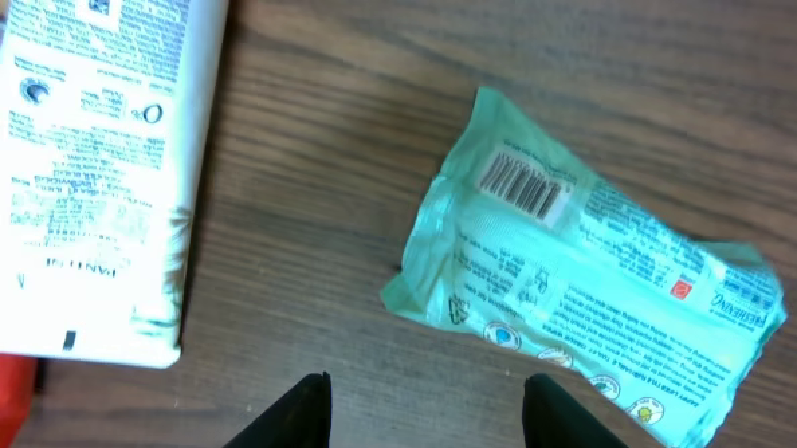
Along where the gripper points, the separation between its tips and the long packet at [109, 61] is 57 millimeters.
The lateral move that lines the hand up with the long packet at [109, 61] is 88 millimeters to the left.
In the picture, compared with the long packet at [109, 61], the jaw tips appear lower.
